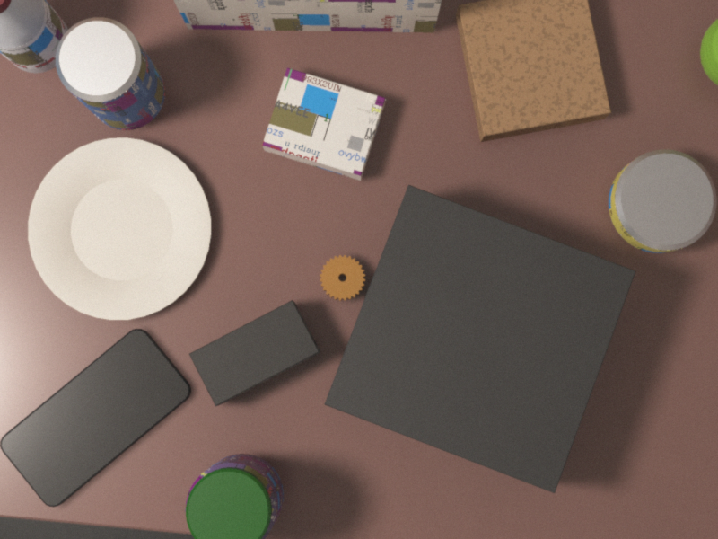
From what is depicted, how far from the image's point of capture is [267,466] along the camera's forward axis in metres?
0.981

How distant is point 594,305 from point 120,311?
1.289 ft

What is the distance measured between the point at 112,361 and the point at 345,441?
209 millimetres

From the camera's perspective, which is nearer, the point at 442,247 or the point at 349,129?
the point at 442,247

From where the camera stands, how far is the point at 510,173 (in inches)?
40.42

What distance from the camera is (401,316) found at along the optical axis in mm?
933

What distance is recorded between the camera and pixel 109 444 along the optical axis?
1000mm

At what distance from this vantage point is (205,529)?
0.891 metres

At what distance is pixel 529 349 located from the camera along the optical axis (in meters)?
0.932

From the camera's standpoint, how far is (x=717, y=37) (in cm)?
98.4

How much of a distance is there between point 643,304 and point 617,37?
0.768ft

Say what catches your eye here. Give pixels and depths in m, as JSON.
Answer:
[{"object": "box", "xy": [480, 339], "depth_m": 0.932}]

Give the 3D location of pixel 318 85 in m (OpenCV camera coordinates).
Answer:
(-0.034, -0.155, 1.004)

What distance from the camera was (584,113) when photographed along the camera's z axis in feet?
3.282

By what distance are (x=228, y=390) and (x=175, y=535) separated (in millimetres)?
998

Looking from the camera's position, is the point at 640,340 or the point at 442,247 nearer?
the point at 442,247

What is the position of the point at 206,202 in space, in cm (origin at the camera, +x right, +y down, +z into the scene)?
(-12.9, -5.7, 101.0)
